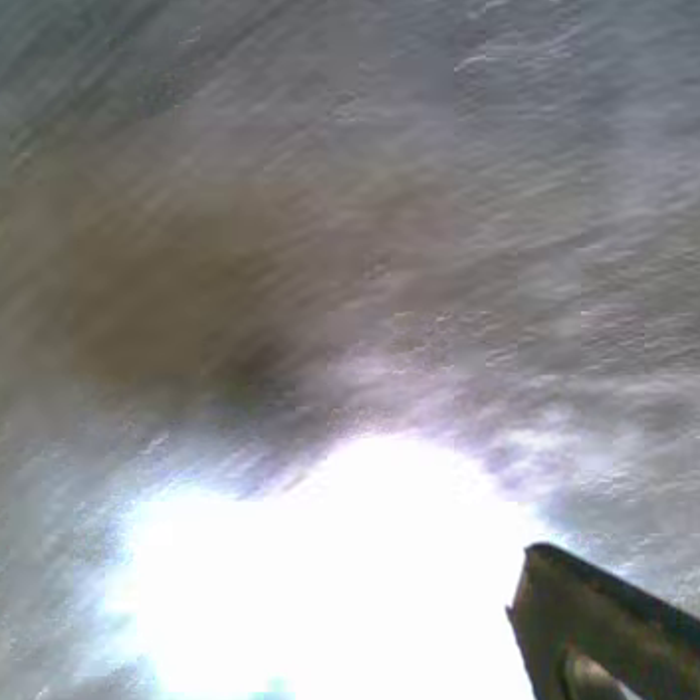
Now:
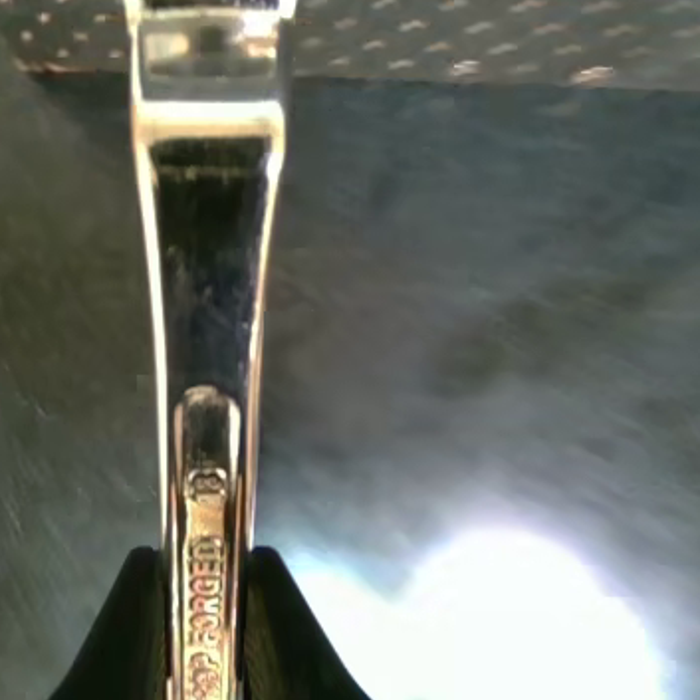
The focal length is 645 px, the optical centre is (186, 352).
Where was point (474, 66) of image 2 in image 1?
out of view
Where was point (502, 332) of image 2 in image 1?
[53, 134]
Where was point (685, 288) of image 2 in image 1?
[246, 71]
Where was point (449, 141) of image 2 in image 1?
out of view
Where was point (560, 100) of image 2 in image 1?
out of view
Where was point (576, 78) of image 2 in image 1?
out of view
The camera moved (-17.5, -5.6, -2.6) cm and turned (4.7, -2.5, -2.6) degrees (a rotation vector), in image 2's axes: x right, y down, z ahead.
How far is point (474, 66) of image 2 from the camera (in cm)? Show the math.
Match in image 1: out of view, so can't triangulate
Estimated depth ≈ 27.4 cm
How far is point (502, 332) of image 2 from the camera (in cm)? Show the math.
Match in image 1: (53, 134)
Lens distortion: small
Corrected for the turn = (53, 134) rotated by (-4.7, 2.5, 2.6) degrees = (93, 188)
Disparity in x = 93 - 502 = -409 px
Pixels from centre = 93 - 186 = -93 px
Depth = (focal length × move right - pixels from centre × move ahead) / disparity = (645 × (-17.5) - (-93) × (-2.6)) / (-409) = (-11287.5 - 241.8) / (-409) = -11529.3 / (-409) = 28.2 cm
